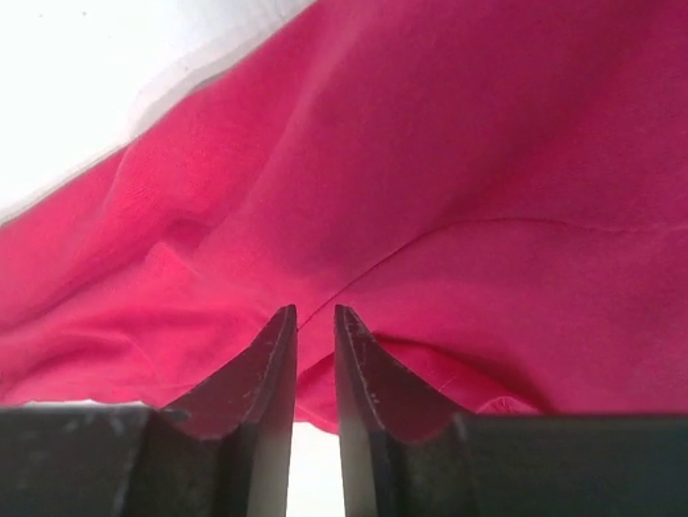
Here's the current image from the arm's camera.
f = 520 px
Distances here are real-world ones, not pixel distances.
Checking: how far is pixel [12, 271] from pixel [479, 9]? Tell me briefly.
~0.322 m
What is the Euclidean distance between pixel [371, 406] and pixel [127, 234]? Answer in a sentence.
It comes to 0.176 m.
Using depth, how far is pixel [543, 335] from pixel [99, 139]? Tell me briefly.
0.185 m or so.
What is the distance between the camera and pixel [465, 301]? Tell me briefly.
Roughly 0.145 m.
